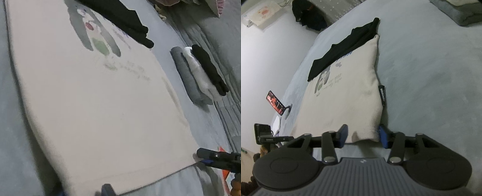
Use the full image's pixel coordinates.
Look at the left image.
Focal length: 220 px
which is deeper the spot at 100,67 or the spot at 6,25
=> The spot at 100,67.
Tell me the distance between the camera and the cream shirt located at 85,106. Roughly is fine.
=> Its depth is about 21 cm.
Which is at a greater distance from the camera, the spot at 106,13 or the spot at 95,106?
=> The farther one is the spot at 106,13.
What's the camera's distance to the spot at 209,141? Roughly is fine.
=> About 61 cm from the camera.
